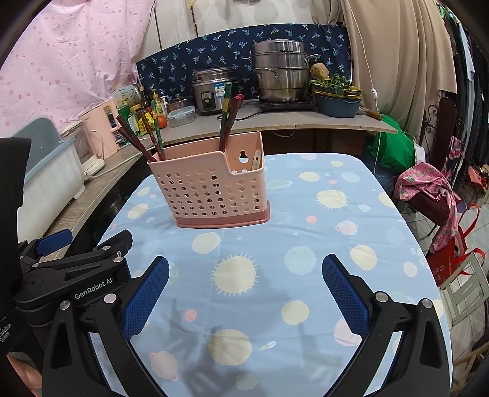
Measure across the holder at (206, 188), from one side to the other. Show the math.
True span ≈ 16.0 cm
Opposite edges: (203, 139), (214, 228)
Span in the image = √((214 − 203)² + (228 − 139)²) = 90 px
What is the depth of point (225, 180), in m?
0.281
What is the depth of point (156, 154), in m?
0.308
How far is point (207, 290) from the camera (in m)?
0.249
